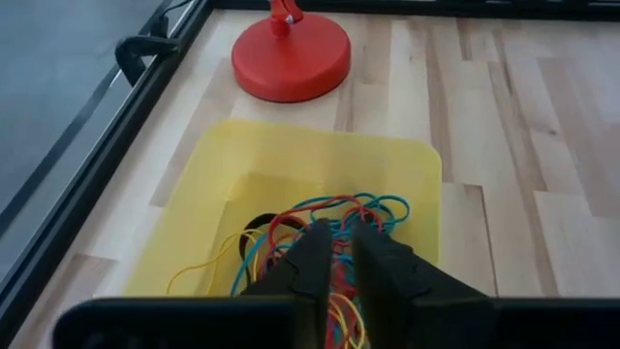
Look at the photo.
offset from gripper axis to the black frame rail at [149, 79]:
Left 8.3 in, up 1.5 in
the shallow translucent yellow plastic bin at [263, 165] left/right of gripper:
Left
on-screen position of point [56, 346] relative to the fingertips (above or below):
Below
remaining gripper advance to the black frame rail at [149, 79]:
11.9 in
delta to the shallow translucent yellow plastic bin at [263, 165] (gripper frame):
Left 2.3 in, down 1.5 in, forward 7.7 in
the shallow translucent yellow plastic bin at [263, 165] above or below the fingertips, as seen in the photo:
Above
